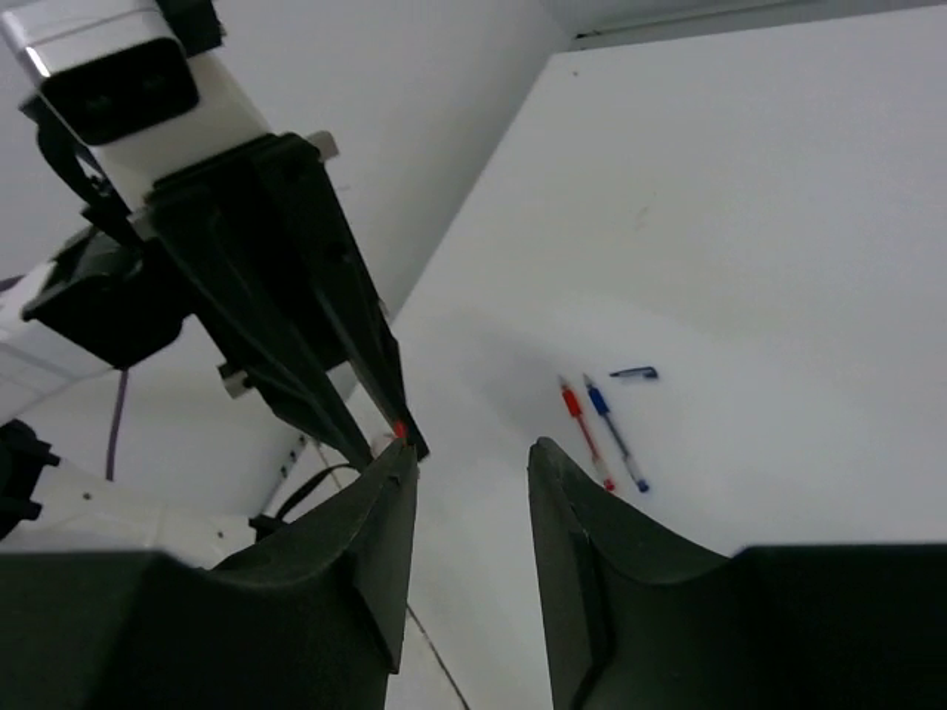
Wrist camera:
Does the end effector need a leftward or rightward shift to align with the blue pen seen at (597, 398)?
Relative to the end effector, the blue pen seen at (597, 398) falls on the right.
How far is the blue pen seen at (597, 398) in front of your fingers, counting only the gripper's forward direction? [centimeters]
Along the gripper's pointing direction, the blue pen seen at (597, 398) lies ahead of the fingertips by 24.4 centimeters.
